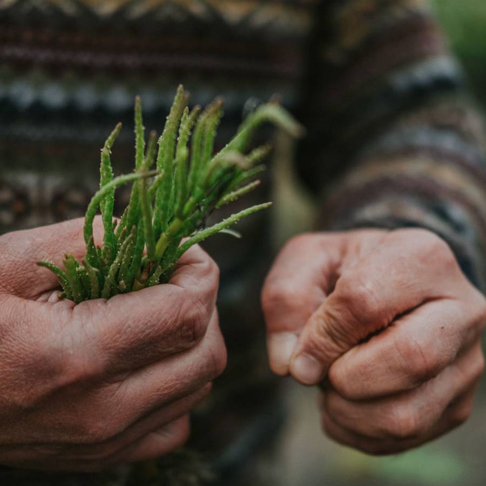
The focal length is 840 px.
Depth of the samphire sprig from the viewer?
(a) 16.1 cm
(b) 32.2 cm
(b)
